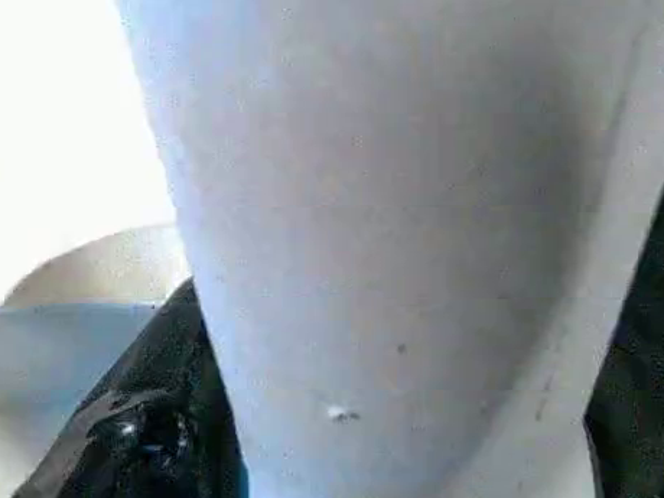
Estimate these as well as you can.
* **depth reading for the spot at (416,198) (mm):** 48
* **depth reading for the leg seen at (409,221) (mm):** 49
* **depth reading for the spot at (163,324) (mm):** 81
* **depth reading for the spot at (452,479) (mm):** 69
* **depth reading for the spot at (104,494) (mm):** 62
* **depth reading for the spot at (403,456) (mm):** 66
